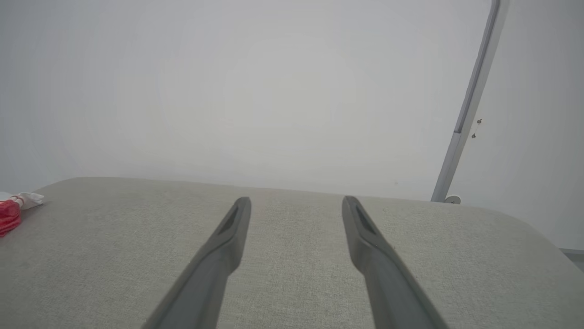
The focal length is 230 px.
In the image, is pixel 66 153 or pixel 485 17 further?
pixel 66 153

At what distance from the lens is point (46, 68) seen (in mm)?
588

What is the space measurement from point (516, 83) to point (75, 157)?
1.239 m

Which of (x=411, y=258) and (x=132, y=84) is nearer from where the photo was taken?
(x=411, y=258)

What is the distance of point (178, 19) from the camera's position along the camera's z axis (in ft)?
1.623

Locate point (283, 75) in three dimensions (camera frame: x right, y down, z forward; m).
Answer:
(-0.016, -0.203, 0.516)

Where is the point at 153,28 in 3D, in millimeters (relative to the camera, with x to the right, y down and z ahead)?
(-314, -313, 508)

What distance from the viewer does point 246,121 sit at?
0.574 metres

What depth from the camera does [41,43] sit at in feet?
1.830

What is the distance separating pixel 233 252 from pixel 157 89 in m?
0.622

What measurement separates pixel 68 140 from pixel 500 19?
1171 mm

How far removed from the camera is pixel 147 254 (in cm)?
30.6

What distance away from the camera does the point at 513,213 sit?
0.628 meters

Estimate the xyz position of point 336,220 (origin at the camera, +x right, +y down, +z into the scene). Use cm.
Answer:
(7.4, 9.1, 36.9)

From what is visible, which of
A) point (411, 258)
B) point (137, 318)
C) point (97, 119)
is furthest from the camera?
point (97, 119)

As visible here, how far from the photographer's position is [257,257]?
0.300 meters

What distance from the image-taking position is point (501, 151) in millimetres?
567

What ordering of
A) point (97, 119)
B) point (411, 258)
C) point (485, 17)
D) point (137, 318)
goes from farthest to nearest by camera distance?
point (97, 119), point (485, 17), point (411, 258), point (137, 318)

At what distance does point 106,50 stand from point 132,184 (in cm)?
34.8

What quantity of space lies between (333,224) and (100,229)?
37.6 centimetres

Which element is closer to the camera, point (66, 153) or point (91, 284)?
point (91, 284)

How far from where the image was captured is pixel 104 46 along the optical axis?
1.771 feet

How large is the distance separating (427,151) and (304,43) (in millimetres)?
384
